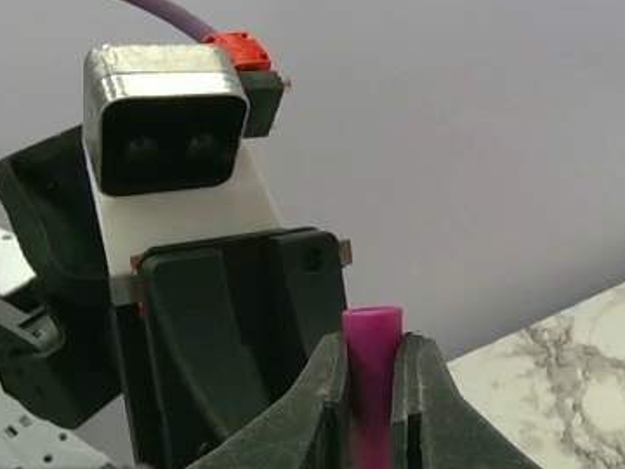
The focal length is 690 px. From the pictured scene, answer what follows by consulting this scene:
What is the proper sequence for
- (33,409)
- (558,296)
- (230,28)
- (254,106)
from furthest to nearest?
(558,296)
(230,28)
(33,409)
(254,106)

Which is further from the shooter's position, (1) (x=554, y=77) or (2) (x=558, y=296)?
(2) (x=558, y=296)

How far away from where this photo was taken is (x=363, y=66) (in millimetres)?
698

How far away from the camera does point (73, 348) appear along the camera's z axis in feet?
1.039

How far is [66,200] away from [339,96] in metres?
0.466

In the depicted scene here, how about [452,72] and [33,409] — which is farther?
[452,72]

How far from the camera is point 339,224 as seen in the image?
73.8 centimetres

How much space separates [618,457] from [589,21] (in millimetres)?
451

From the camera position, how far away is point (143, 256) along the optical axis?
20.9 centimetres

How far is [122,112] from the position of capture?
194 mm

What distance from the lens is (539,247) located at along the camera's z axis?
0.756 m

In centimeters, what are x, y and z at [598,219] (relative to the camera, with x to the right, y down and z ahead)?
(32.8, -1.8, 75.2)

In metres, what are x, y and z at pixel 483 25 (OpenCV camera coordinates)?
(0.176, -0.215, 0.693)

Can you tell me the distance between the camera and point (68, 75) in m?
0.684

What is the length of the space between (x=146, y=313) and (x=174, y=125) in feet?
0.179

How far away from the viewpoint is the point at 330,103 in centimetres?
70.6

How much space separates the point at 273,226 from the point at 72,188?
0.087m

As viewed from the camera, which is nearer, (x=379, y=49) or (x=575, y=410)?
(x=575, y=410)

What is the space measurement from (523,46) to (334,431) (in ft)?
2.241

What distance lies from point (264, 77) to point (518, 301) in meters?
0.614

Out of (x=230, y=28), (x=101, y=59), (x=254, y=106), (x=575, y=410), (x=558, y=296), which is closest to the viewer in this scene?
(x=101, y=59)

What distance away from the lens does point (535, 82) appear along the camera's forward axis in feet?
2.331

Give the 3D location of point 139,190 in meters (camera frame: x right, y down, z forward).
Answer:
(-0.052, -0.013, 0.221)
